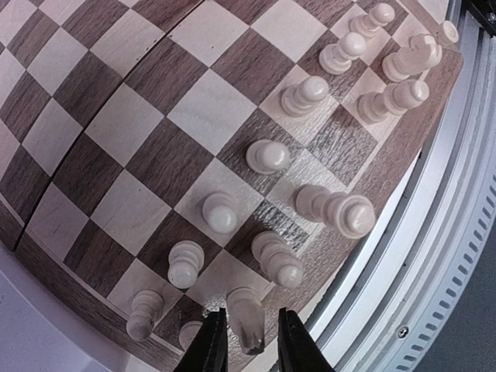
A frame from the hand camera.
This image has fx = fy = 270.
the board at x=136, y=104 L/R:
left
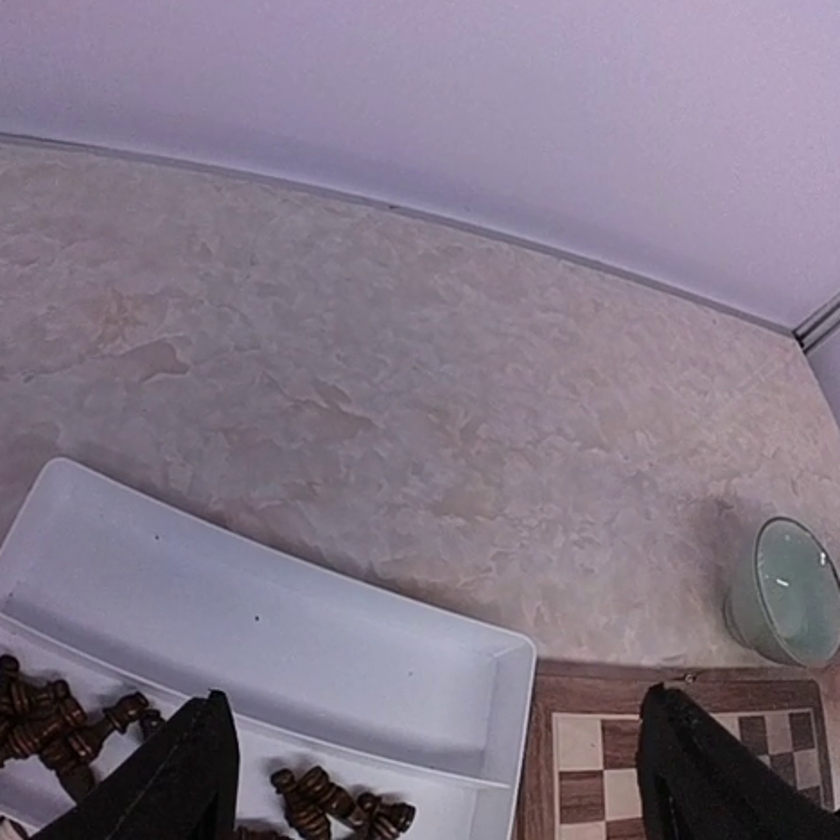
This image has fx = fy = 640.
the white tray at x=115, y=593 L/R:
left
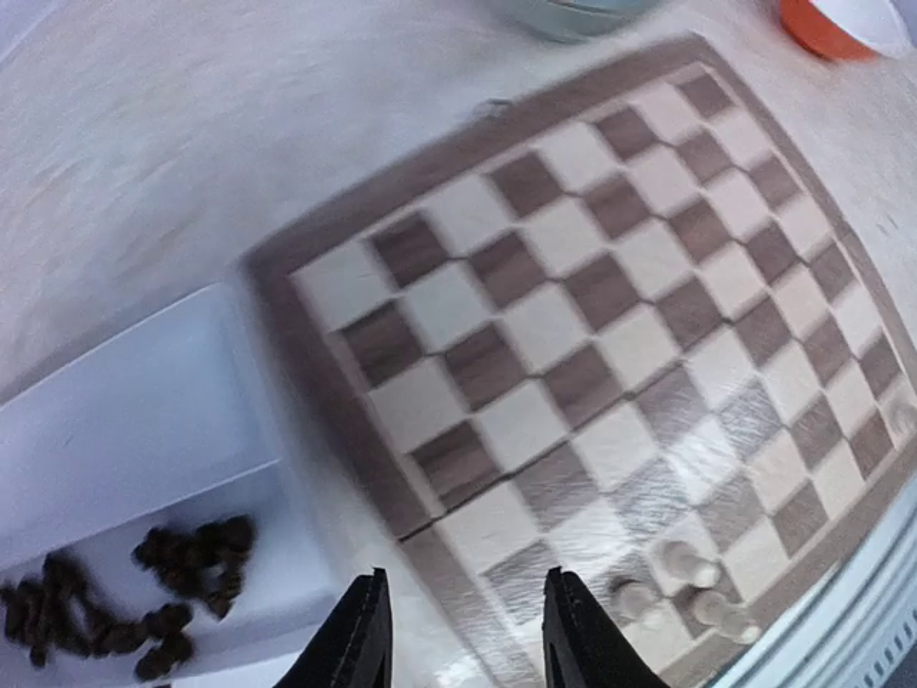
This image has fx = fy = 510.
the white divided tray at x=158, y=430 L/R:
left
